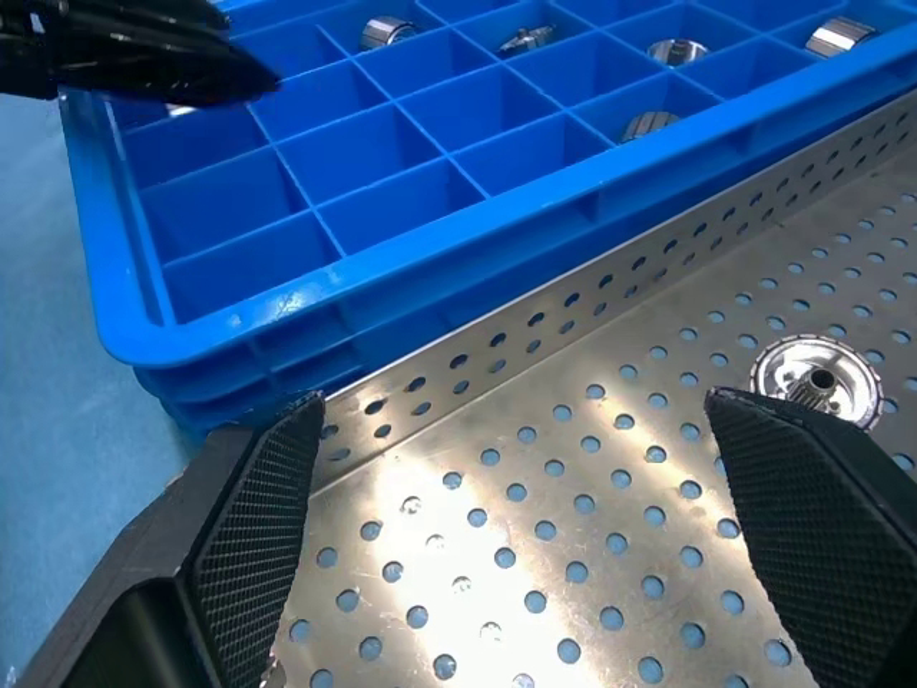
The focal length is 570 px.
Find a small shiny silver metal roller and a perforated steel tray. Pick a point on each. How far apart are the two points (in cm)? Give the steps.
Small shiny silver metal roller: at (383, 32), depth ≈ 32.2 cm
Perforated steel tray: at (523, 526), depth ≈ 18.1 cm
Gap in the image plane ≈ 24.5 cm
Depth gap = 32.2 - 18.1 = 14.1 cm
Straight-line distance = √(gap in the image plane² + depth gap²) = √(24.5² + 14.1²) = 28.3 cm
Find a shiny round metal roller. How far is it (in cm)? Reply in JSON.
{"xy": [838, 35], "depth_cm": 26.8}
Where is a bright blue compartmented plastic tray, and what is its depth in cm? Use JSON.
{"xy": [281, 242], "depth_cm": 20.9}
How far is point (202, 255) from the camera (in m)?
0.199
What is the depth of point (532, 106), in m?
0.261
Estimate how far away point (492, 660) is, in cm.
15.8
